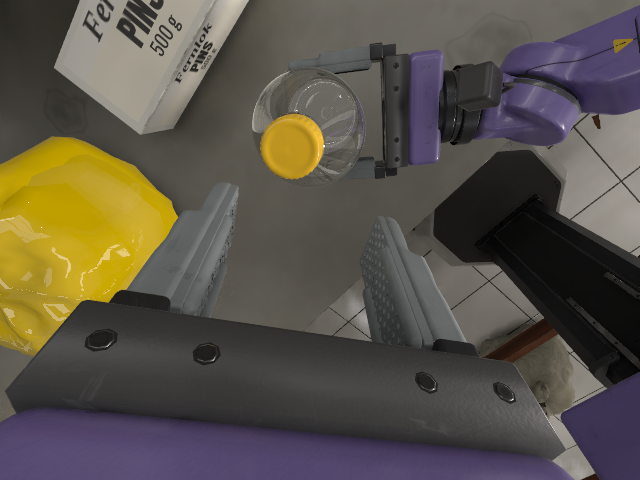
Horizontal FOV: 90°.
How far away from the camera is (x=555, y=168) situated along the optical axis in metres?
1.026

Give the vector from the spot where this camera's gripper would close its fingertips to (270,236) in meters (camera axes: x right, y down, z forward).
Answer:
(-0.077, 0.001, 0.397)

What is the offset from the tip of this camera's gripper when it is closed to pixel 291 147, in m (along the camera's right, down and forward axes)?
(-0.006, -0.039, 0.005)

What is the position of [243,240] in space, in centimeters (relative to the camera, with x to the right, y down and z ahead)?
(-13.3, 0.1, 55.8)

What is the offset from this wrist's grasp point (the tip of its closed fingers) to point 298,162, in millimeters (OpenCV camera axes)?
(-3, -32, 8)

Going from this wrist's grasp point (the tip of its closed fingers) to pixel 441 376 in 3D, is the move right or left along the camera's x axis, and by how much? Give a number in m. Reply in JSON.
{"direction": "right", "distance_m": 0.033}

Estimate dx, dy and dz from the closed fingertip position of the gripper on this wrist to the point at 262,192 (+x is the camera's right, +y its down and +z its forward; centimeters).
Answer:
(-8.6, -7.0, 36.6)

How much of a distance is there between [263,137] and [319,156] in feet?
0.095

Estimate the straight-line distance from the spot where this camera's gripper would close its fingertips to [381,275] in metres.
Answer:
0.046

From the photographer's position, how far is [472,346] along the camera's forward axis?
89 mm

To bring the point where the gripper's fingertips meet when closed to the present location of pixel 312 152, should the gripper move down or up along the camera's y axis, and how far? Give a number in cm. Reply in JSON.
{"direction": "up", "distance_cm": 3.7}

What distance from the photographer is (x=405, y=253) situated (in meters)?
0.124

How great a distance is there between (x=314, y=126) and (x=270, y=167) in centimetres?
3.0

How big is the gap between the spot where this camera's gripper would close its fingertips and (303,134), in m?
0.045

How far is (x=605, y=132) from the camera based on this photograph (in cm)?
118.4

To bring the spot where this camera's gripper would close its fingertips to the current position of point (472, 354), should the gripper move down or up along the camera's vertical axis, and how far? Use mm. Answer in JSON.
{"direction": "down", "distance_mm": 37}

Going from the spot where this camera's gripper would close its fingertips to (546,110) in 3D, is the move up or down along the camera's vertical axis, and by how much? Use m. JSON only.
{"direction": "up", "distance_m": 0.098}

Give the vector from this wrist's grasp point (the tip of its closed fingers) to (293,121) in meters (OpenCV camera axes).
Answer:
(-0.005, -0.050, 0.000)

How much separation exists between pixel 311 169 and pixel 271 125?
0.093 ft

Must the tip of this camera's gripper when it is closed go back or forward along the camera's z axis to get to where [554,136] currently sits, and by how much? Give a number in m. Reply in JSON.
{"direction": "forward", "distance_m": 0.126}
